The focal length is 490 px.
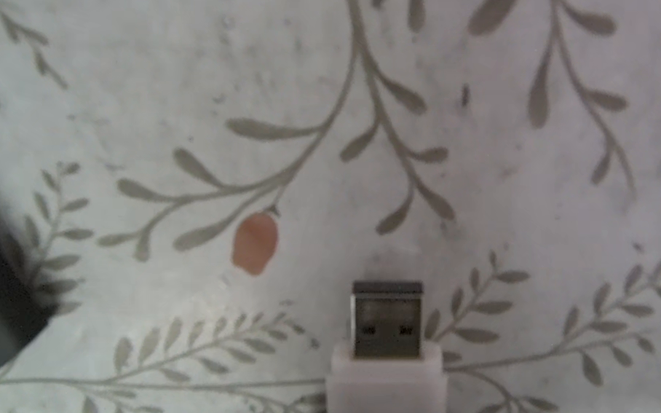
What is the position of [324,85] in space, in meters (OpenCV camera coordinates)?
(-0.001, -0.017, 0.074)

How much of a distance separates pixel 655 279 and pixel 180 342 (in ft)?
0.279

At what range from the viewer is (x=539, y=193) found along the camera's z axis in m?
0.076

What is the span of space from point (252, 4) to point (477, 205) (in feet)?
0.148

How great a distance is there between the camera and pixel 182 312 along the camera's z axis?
9.1 cm

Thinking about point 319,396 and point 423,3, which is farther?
point 319,396

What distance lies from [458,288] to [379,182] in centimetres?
2.3

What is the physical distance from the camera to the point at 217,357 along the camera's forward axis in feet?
0.309

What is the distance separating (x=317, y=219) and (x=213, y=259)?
0.064 ft

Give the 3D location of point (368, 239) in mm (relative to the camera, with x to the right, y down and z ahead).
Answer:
(7, 5, 82)

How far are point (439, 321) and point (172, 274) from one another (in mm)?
47

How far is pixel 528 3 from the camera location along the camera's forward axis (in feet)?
0.218

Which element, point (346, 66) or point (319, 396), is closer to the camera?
point (346, 66)

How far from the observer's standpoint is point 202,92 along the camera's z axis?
7.7cm

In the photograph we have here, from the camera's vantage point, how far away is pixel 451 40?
70 millimetres

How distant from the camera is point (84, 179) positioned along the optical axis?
0.276 ft

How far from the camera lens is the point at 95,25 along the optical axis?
0.246 feet

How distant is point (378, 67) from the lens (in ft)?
0.237

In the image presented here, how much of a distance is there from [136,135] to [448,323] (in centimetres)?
6.0

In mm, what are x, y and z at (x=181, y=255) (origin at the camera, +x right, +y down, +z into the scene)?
(-25, 8, 87)

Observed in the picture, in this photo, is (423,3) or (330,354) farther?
(330,354)
